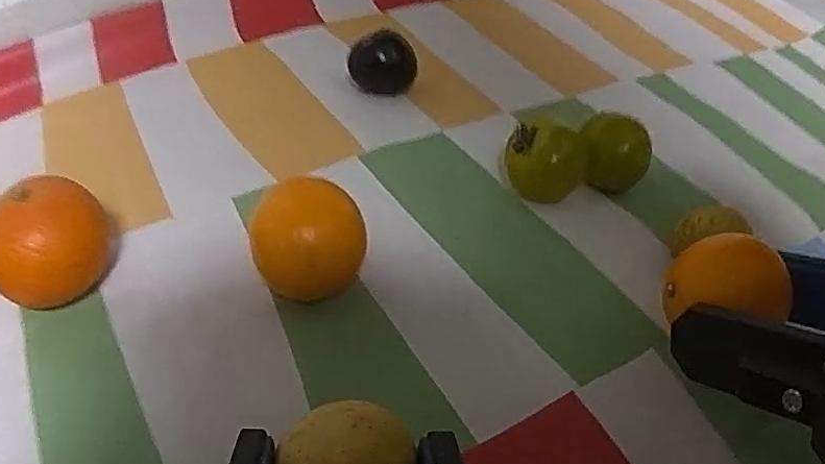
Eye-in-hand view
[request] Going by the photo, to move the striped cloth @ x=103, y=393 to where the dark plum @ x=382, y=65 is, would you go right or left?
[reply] right
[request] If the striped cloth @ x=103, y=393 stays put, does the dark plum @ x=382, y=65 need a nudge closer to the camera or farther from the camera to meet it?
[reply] closer
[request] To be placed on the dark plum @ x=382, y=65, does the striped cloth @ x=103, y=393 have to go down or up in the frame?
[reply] up
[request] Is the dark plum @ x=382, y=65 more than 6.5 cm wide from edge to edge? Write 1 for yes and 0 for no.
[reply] 0
